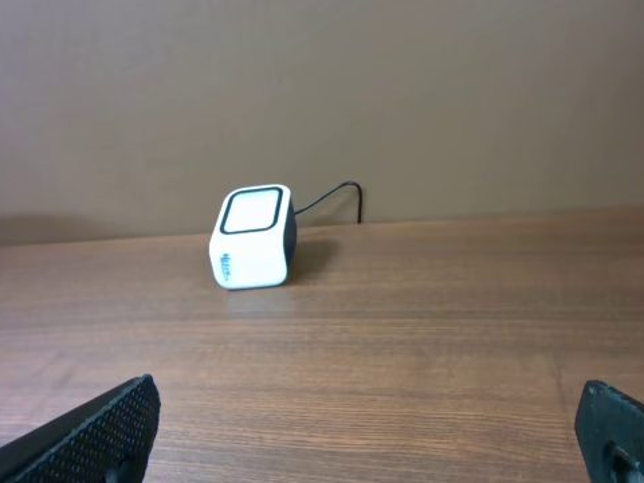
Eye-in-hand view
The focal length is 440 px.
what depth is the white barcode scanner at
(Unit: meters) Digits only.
0.495
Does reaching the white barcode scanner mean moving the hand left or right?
left
